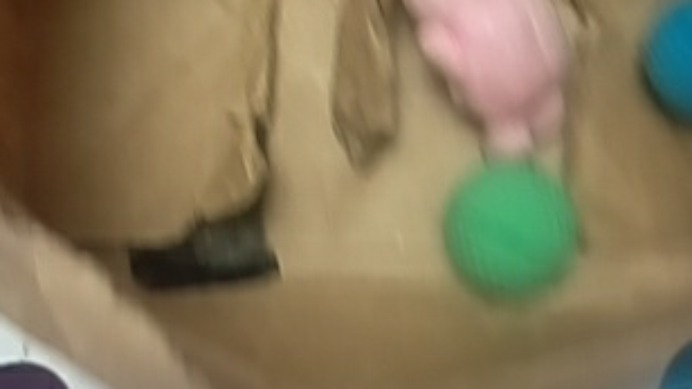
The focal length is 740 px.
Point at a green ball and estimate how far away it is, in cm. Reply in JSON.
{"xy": [511, 219], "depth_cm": 21.1}
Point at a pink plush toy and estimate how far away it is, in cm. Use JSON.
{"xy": [490, 32], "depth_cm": 21.2}
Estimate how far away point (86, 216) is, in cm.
25.2
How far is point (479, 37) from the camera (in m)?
0.213
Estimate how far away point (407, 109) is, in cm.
24.7
